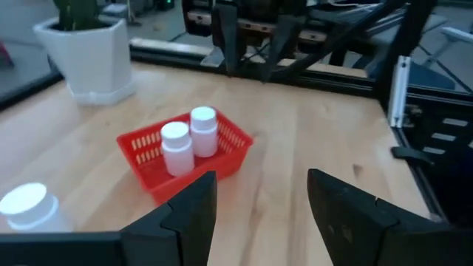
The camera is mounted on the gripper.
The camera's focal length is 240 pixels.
the round cap at (202, 114) width	0.035 m.
